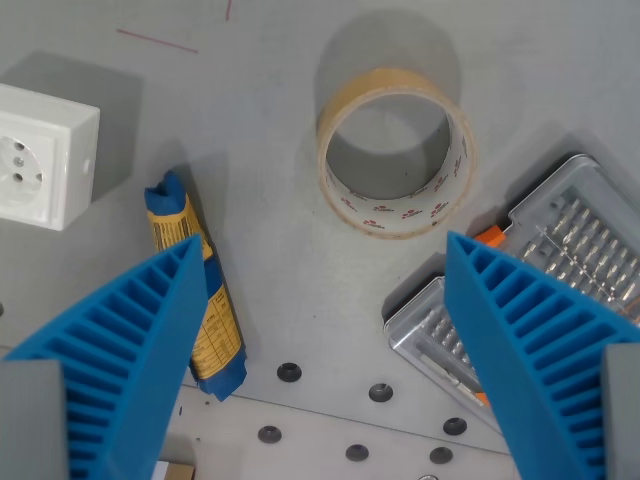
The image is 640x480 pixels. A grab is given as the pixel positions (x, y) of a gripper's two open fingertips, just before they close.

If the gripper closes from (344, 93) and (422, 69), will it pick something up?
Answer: No

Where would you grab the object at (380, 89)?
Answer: [[431, 133], [480, 113]]

